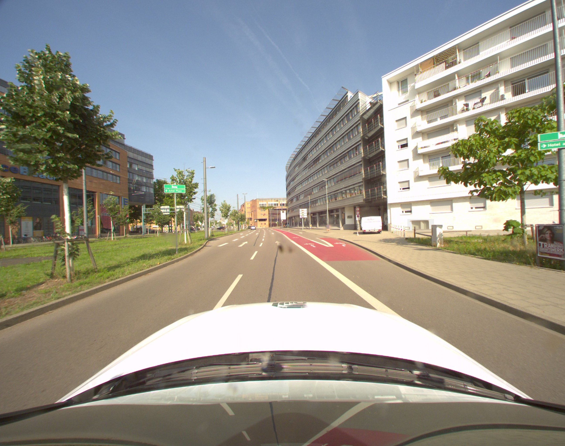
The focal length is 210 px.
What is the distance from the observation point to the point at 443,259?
293 inches

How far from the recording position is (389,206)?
29.8 m

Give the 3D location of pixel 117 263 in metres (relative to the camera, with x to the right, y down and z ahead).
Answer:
(-6.93, 1.70, 8.65)

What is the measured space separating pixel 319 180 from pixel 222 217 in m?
23.8

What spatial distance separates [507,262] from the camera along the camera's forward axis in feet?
21.2

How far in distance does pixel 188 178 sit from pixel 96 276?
12.4 metres

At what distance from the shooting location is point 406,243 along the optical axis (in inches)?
517

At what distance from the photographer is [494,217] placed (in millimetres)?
22132

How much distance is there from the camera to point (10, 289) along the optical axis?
525 cm

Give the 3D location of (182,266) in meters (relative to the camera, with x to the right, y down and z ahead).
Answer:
(-3.92, 1.68, 7.95)

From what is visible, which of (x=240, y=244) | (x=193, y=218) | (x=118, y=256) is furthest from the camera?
(x=193, y=218)

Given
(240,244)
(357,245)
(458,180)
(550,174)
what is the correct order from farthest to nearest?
(240,244) > (357,245) > (458,180) > (550,174)

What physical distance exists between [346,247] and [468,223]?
19.2 m

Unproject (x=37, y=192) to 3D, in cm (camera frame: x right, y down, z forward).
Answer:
(-4691, -540, 3988)

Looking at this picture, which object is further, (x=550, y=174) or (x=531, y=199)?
(x=531, y=199)

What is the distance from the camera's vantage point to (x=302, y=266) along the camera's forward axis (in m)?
7.75

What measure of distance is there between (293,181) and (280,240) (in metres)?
54.5

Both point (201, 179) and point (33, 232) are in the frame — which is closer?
point (201, 179)

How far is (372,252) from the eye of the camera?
36.6 feet

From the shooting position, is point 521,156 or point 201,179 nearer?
point 521,156

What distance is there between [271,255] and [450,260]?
7212 mm

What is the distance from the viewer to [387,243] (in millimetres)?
13971

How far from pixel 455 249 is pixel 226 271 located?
9455 mm
